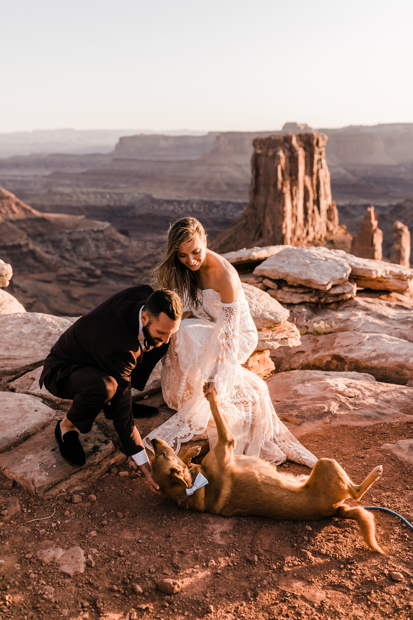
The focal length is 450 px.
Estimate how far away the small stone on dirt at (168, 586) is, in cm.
226.2
